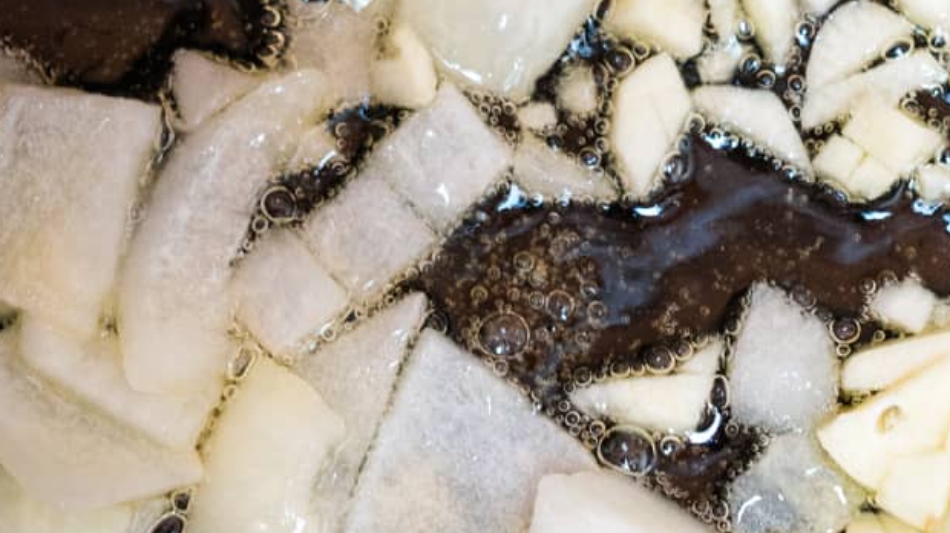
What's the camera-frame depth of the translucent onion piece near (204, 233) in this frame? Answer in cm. It's roughly 30.9 centimeters from the lens.
